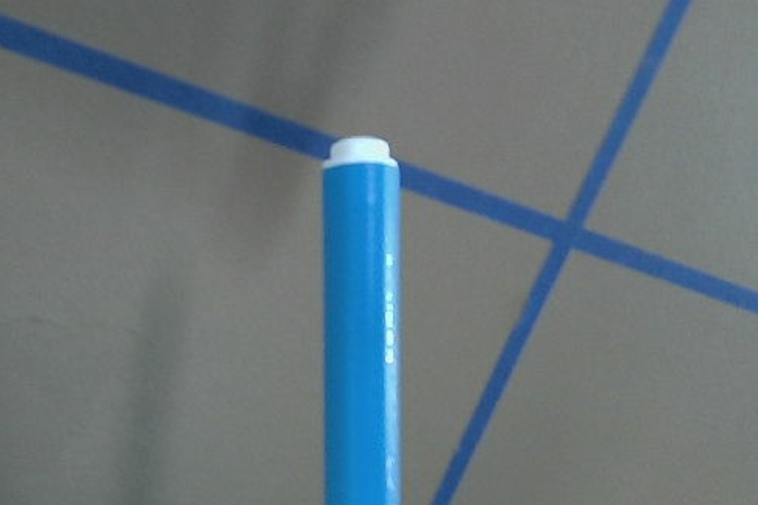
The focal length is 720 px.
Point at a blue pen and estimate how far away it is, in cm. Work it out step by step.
Position in the image: (357, 172)
Endpoints: (324, 400), (397, 400)
Size in the image = 397 - 324 = 73 px
True size ~ 1.4 cm
Distance from the camera = focal length * true size / size in the image = 720 * 1.4 / 73 = 13.8 cm
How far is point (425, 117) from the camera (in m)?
0.280
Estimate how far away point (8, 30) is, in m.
0.230
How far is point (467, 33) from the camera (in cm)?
27.5
